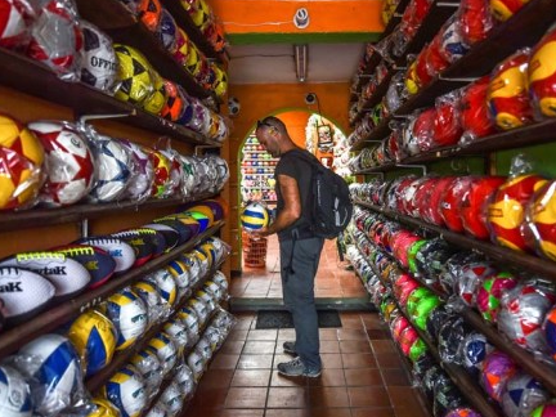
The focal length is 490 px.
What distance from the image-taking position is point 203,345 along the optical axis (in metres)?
3.85

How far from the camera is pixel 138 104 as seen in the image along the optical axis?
105 inches

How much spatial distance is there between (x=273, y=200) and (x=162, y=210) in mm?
8096

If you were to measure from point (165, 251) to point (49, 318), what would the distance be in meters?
1.40

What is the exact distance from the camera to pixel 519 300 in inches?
71.4

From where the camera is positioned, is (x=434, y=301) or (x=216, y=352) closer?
(x=434, y=301)

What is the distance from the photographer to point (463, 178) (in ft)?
8.14

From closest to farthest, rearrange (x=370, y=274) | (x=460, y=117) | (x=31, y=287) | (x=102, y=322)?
(x=31, y=287) → (x=102, y=322) → (x=460, y=117) → (x=370, y=274)

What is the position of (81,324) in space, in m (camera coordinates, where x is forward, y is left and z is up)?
(1.95, 0.76, -0.45)

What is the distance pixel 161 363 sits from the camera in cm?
270

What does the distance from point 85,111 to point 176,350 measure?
1453mm

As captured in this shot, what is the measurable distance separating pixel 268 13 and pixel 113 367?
419 centimetres

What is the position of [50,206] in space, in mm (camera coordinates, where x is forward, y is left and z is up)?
(1773, 798, 6)

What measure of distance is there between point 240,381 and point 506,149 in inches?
102

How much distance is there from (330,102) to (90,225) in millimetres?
6320

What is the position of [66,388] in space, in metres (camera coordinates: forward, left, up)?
(1.61, 0.68, -0.58)

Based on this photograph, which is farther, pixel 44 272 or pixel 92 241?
pixel 92 241

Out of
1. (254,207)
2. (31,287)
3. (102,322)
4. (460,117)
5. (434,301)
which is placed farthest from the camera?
(254,207)

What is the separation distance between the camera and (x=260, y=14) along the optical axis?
5252 millimetres

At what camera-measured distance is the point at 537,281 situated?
6.21 feet

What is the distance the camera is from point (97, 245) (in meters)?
2.24

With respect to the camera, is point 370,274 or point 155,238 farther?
point 370,274

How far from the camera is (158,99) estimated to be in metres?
2.90
